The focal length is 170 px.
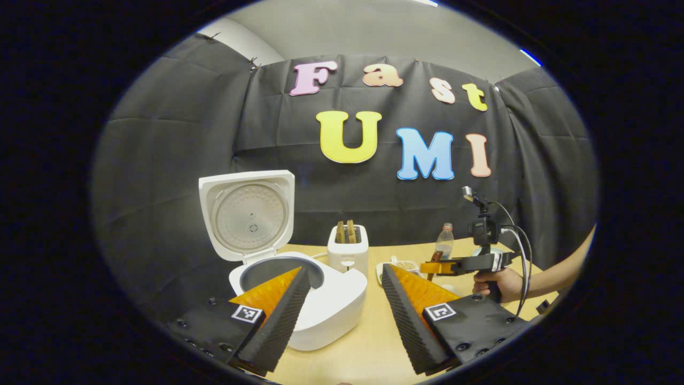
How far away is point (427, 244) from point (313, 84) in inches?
49.67

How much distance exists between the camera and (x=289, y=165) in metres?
0.880

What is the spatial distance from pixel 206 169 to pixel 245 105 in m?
0.542

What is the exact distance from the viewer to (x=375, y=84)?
81.4cm

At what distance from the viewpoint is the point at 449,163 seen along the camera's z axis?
2.785ft

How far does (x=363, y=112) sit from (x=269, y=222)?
79.4 cm

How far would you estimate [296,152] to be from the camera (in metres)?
0.872

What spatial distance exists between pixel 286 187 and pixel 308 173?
0.452m

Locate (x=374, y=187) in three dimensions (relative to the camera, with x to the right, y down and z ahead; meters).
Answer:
(0.166, -0.049, 0.897)

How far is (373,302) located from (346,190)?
0.629 meters

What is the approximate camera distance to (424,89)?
2.600 feet

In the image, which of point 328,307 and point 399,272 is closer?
point 399,272

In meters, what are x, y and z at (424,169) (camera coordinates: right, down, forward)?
(0.450, -0.169, 0.864)

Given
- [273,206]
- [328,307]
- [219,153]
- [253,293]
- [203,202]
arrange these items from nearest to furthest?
[253,293] < [328,307] < [203,202] < [273,206] < [219,153]

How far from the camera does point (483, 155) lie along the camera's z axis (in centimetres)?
81.2

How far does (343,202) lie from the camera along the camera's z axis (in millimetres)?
909

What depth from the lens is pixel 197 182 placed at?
2.044ft

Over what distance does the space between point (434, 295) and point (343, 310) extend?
230mm

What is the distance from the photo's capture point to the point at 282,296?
0.091 meters

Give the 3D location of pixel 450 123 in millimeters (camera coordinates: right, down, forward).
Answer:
(667, -515, 819)

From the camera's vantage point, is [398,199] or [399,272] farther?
[398,199]

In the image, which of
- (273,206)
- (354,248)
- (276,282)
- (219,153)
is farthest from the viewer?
(219,153)

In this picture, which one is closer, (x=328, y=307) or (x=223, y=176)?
(x=328, y=307)
